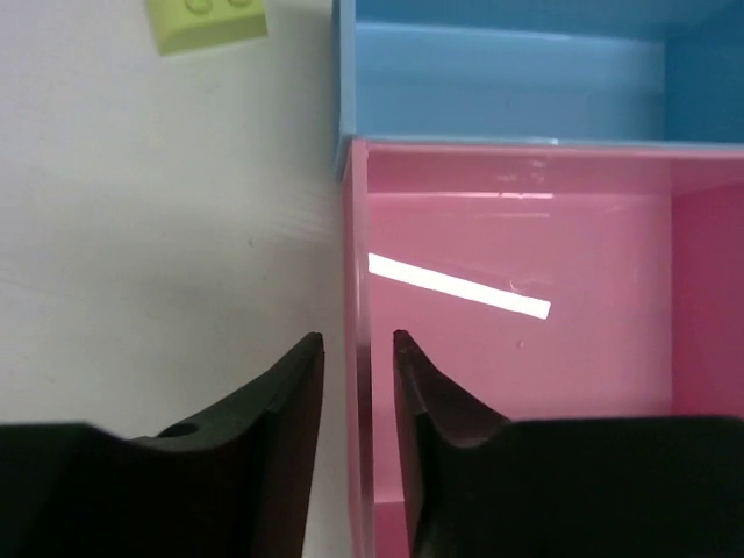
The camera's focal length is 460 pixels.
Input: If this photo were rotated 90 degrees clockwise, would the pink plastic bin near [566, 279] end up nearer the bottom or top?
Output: Bottom.
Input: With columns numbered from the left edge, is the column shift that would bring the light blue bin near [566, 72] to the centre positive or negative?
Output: Negative.
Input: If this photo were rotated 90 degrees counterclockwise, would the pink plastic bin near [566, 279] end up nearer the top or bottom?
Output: Top.
